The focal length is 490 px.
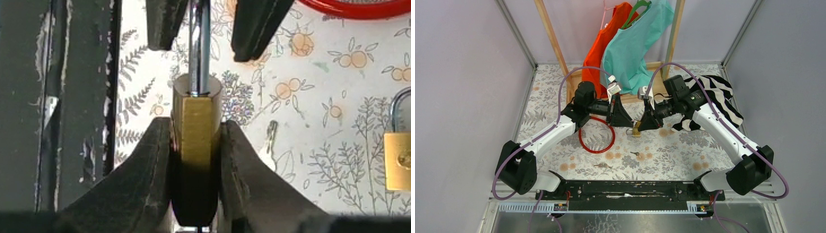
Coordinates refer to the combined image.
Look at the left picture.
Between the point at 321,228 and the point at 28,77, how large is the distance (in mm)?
435

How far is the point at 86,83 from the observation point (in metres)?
0.42

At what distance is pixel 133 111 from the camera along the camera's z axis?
1.339 ft

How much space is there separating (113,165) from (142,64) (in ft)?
0.29

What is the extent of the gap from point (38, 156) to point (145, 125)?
99mm

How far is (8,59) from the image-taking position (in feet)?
1.46

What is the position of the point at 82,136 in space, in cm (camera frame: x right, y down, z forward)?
(-10.4, 1.6, 41.7)

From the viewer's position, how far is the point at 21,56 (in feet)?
1.45

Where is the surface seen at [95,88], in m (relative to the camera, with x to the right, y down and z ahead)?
(-0.095, -0.024, 0.419)

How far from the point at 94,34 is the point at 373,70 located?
23.5cm

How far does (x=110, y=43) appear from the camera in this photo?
421 millimetres

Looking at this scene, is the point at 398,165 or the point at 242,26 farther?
the point at 398,165

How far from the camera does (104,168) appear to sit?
0.41 metres

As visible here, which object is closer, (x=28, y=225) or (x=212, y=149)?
(x=28, y=225)

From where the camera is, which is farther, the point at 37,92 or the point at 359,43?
the point at 37,92

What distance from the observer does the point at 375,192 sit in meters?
0.35

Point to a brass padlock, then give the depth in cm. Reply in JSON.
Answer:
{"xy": [196, 133], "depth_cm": 11.4}

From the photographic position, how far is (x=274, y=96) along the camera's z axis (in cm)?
37.8
